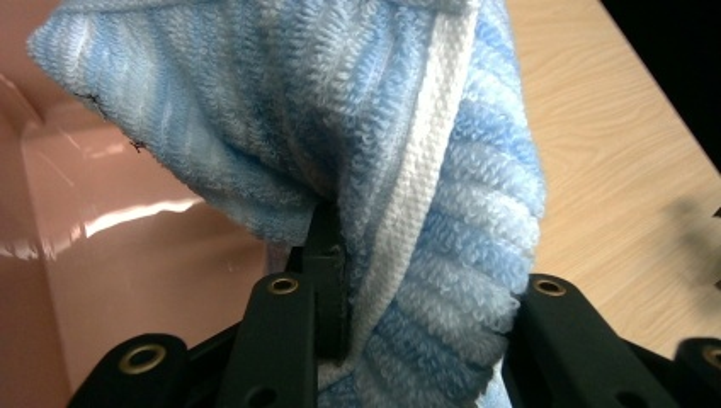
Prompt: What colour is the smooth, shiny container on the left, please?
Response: Pink

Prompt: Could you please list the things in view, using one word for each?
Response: Towel, gripper, container, table

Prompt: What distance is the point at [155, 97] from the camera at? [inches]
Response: ~3.4 inches.

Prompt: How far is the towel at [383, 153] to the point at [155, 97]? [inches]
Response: ~2.3 inches.

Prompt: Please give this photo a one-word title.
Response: Towel

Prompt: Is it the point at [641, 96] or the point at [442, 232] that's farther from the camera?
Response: The point at [641, 96].

